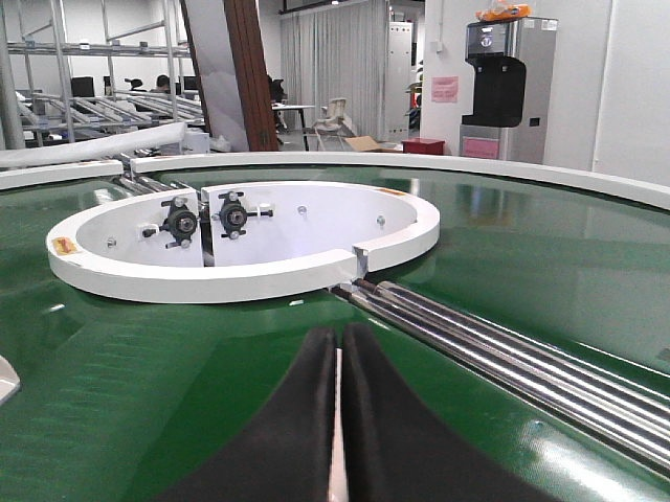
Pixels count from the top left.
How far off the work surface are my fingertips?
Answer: 20.0 cm
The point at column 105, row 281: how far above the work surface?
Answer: 2.7 cm
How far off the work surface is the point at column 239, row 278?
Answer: 3.5 cm
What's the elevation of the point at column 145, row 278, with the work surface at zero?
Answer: 3.6 cm
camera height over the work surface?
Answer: 26.4 cm
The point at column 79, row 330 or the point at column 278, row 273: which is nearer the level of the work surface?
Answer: the point at column 79, row 330
